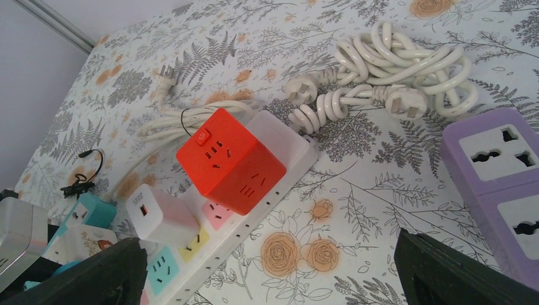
Would choosing the purple strip at (502, 165) be an error if the request was for whichever of the purple strip at (502, 165) and the red cube at (229, 162) is further left in the image?
Yes.
If the image's left-right axis were kept as is, which side of the red cube at (229, 162) would the purple strip at (502, 165) be on: right or left?
Right.
